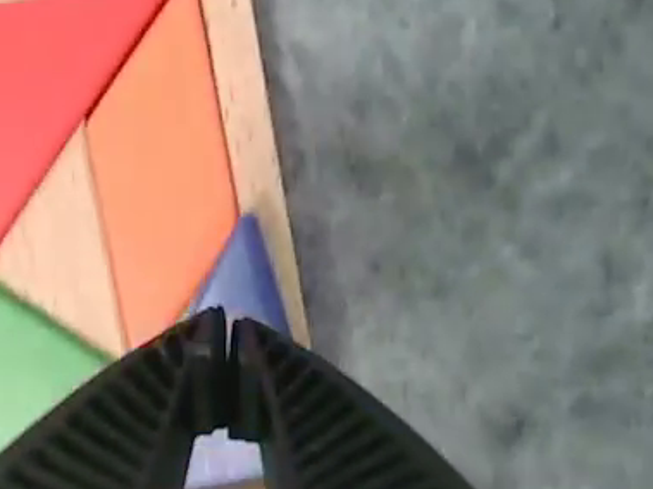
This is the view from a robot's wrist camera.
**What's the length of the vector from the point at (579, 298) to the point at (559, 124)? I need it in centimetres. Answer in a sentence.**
The direct distance between the point at (579, 298) and the point at (559, 124) works out to 3.6 cm.

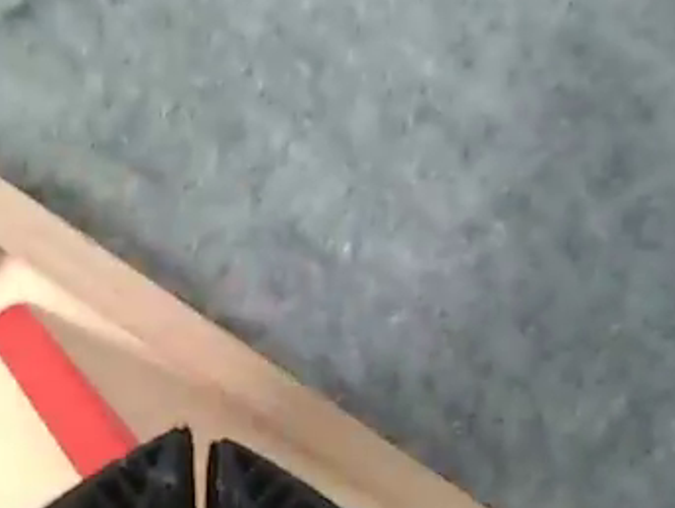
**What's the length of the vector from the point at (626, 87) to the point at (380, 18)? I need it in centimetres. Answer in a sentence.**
The direct distance between the point at (626, 87) and the point at (380, 18) works out to 5.2 cm.

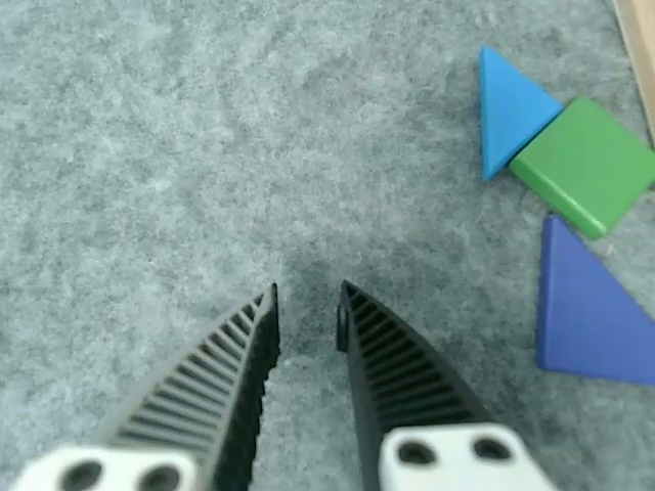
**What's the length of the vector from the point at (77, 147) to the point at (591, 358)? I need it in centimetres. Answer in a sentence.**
The direct distance between the point at (77, 147) and the point at (591, 358) works out to 18.5 cm.

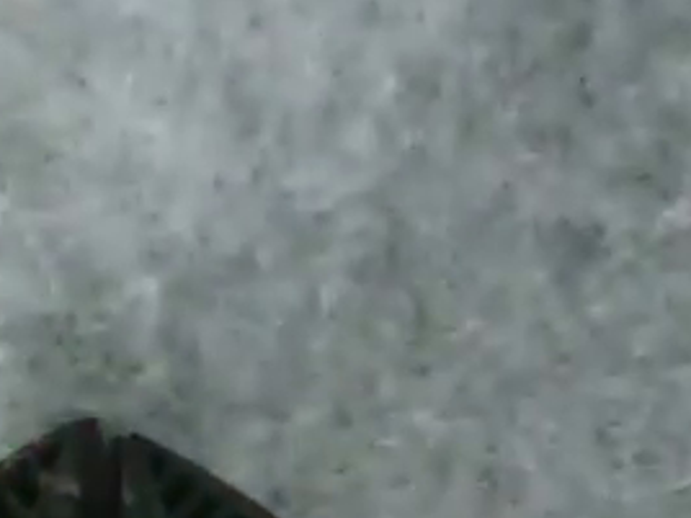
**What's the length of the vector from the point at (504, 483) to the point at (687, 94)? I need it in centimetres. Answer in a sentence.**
The direct distance between the point at (504, 483) and the point at (687, 94) works out to 4.5 cm.

